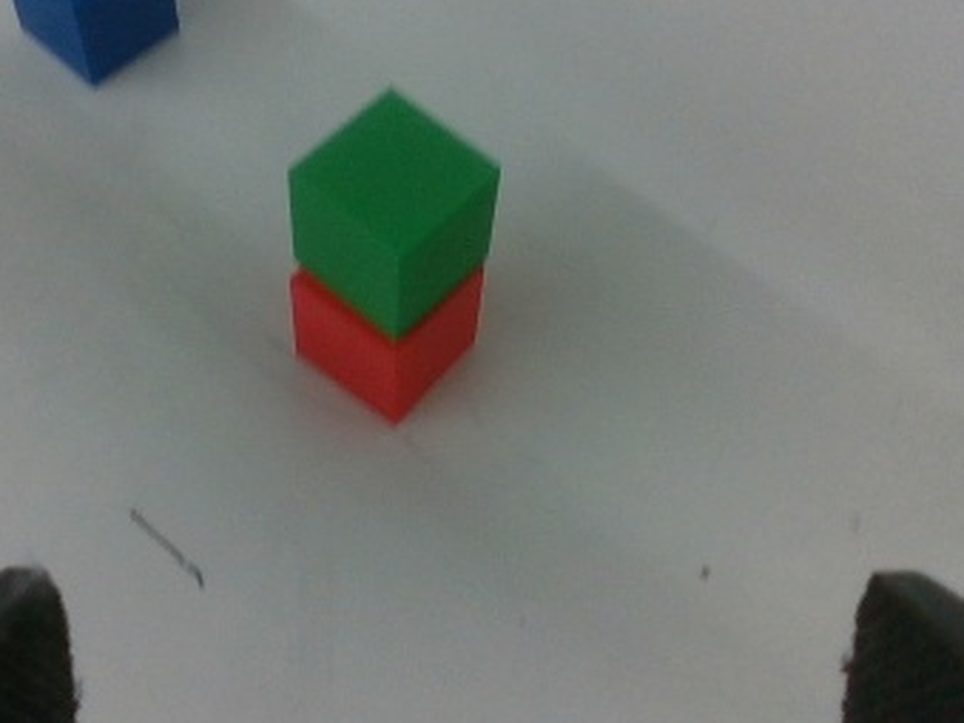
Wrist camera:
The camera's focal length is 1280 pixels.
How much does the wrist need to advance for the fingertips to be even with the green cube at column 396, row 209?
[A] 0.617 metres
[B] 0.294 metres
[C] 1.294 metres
[B]
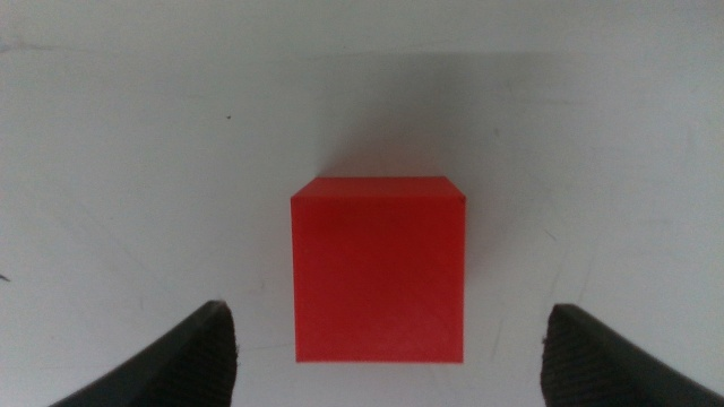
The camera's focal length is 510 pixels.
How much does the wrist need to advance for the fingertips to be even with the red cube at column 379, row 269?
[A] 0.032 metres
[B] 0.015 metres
[A]
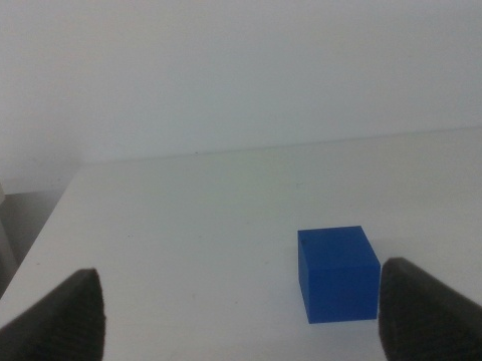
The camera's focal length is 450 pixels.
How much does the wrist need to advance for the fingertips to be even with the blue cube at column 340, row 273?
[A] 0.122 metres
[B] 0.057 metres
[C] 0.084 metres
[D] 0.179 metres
[D]
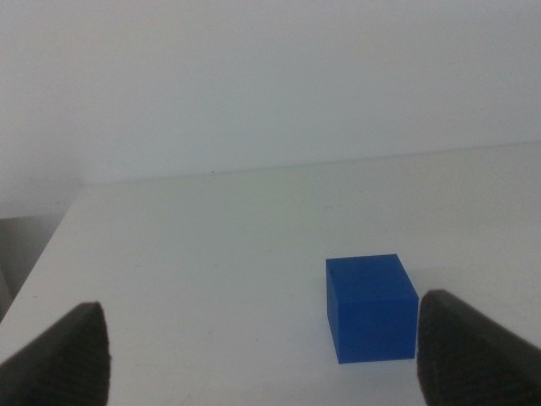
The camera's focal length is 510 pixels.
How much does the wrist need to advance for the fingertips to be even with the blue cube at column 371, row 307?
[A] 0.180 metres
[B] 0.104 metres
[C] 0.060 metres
[A]
